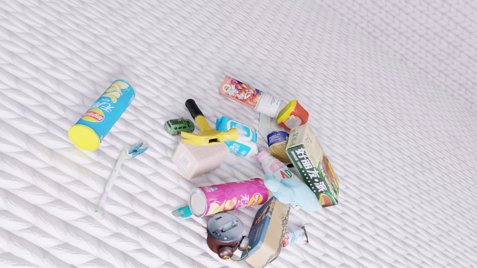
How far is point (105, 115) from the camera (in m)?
0.796
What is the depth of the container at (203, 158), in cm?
88.2
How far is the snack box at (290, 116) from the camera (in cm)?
115.6
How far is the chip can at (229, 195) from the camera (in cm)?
83.7
